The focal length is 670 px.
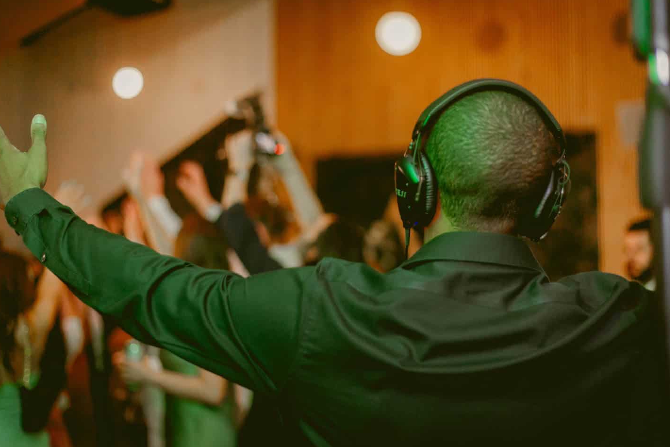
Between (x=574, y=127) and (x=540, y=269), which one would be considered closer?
(x=540, y=269)

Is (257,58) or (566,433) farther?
(257,58)

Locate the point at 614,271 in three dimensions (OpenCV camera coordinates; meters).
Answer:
(1.63, 0.28, 3.90)

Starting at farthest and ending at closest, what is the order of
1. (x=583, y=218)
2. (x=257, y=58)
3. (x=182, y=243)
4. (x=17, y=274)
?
1. (x=257, y=58)
2. (x=583, y=218)
3. (x=182, y=243)
4. (x=17, y=274)

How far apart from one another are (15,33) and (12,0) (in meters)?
0.17

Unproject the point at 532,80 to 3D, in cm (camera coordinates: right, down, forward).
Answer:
(126, -91, 429)

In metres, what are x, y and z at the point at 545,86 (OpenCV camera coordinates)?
(1.33, -0.87, 4.24)

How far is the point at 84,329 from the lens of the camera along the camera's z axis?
9.10ft

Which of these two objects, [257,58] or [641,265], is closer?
[641,265]

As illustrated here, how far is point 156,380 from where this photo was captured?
236cm

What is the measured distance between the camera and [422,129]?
2.93 feet

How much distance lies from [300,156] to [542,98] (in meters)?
1.73

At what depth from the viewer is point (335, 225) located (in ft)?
8.73

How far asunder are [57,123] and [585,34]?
318 centimetres

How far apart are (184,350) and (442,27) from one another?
4.10m

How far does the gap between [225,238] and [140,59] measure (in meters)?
2.28

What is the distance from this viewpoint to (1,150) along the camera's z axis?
94 cm

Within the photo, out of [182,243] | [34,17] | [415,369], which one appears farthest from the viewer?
[34,17]

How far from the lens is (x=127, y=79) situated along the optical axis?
13.4 feet

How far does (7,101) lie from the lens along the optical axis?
122 inches

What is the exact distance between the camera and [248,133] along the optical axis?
122 inches

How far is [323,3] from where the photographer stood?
16.2 ft

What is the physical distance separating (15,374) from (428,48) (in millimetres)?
3423
